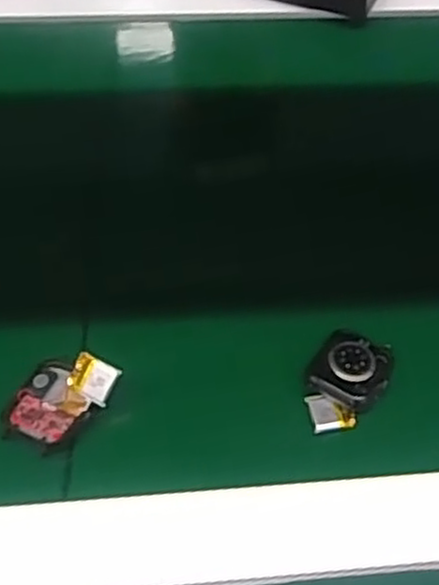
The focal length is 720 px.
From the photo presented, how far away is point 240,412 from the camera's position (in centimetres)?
40.9

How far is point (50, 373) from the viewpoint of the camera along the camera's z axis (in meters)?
0.39

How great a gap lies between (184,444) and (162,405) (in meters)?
0.03

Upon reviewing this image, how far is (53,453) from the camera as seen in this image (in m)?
0.36

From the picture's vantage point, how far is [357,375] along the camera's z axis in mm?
370

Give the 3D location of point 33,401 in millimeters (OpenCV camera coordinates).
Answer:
(-91, 53, 376)

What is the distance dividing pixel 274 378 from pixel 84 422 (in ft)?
0.36

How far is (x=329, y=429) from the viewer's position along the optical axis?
1.189 feet

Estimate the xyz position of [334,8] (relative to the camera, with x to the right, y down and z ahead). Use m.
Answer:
(0.097, -0.240, 0.580)

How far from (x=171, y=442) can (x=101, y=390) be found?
48mm

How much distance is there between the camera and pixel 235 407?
0.41m

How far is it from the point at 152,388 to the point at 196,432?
0.120 feet

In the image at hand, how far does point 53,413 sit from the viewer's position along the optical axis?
1.225ft

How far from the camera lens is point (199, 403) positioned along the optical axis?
16.14 inches

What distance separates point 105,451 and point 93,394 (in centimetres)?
3.0

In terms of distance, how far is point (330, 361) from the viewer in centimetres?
37.5

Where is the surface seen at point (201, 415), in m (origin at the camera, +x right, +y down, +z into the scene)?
(-0.009, 0.066, 0.405)
